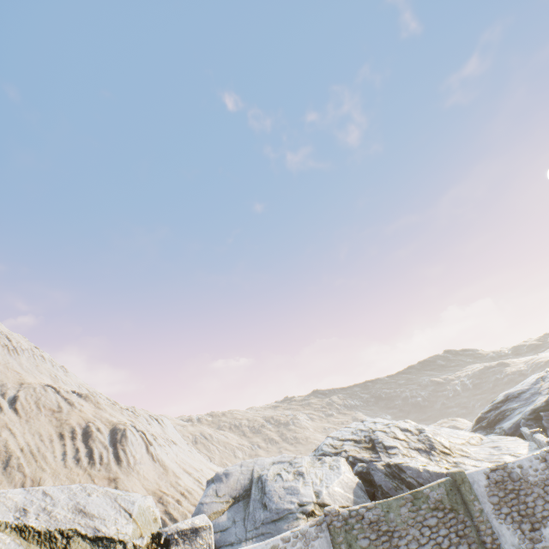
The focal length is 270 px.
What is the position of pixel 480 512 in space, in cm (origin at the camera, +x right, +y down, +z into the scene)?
(919, 1061, 1223)

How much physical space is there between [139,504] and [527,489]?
59.7 feet

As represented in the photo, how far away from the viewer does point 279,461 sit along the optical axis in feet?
62.4

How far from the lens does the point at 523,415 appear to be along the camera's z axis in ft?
78.6

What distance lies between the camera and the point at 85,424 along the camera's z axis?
120 feet

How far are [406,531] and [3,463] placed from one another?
1408 inches

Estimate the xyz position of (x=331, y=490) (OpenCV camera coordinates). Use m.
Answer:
(3.03, 11.45, 14.56)

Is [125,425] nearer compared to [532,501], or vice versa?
[532,501]

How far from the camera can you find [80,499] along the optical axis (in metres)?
11.9

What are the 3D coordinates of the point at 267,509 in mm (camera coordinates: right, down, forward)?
(-368, 11839, 13852)

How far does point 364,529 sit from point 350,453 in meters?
8.90

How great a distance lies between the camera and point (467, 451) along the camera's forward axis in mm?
19891

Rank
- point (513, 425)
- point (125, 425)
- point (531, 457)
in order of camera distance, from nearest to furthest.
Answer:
point (531, 457) < point (513, 425) < point (125, 425)

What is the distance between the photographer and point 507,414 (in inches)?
1112

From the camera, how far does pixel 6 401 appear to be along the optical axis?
36.7m

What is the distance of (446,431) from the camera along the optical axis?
27.5 m

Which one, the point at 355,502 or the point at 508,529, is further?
the point at 355,502

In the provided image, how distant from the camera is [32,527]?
9.84 m

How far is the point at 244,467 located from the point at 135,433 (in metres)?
25.7

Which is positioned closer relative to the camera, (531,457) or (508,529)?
(508,529)

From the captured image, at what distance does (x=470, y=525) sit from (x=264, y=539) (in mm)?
9113

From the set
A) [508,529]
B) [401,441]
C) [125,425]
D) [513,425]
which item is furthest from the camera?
[125,425]

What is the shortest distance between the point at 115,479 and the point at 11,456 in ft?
33.2
